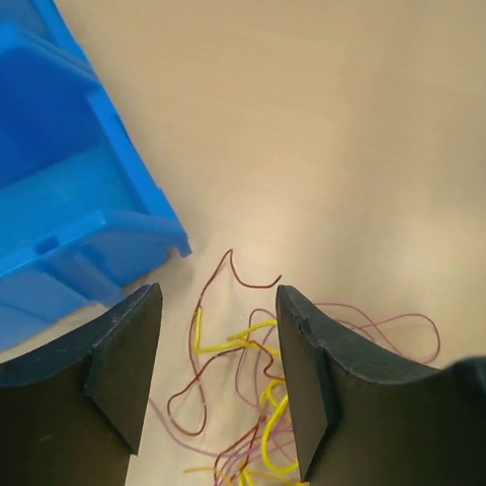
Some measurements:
Question: Do we move right or left to line up with the blue bin near (38,212)?
Answer: Left.

Question: What's the camera depth reading for the blue bin near (38,212)?
Answer: 31.8 cm.

